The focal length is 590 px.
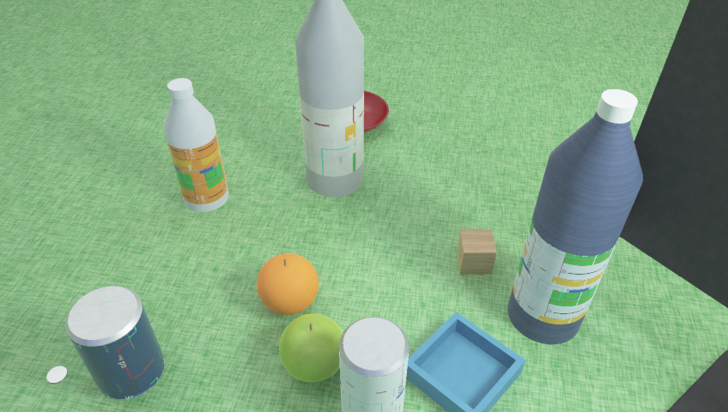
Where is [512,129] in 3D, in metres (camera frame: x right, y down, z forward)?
(0.254, -0.131, 1.012)

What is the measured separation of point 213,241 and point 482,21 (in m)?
0.816

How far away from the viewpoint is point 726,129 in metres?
0.508

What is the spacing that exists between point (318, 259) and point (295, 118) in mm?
331

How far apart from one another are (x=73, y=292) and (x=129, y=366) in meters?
0.200

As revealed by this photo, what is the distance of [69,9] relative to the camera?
4.399 feet

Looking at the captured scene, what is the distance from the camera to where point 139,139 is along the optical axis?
3.233 feet

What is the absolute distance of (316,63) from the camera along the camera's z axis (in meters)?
0.734

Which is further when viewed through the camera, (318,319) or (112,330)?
(318,319)

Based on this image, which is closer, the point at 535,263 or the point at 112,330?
the point at 112,330

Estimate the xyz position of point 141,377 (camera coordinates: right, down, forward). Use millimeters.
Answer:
(-236, 181, 628)

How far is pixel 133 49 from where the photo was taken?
1207 mm

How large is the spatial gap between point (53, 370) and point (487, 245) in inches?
20.95

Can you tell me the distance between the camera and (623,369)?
674mm

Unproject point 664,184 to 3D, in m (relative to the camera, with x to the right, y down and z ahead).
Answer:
(0.294, -0.021, 0.579)

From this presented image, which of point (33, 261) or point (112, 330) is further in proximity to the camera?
point (33, 261)

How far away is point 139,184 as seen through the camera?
902mm

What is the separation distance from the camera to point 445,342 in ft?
2.280

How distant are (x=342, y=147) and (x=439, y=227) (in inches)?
6.98

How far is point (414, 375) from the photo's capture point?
0.647m

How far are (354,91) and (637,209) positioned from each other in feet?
1.212

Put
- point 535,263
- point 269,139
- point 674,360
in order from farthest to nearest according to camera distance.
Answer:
point 269,139 > point 674,360 > point 535,263

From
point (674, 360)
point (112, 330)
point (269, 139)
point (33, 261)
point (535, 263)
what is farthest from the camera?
point (269, 139)
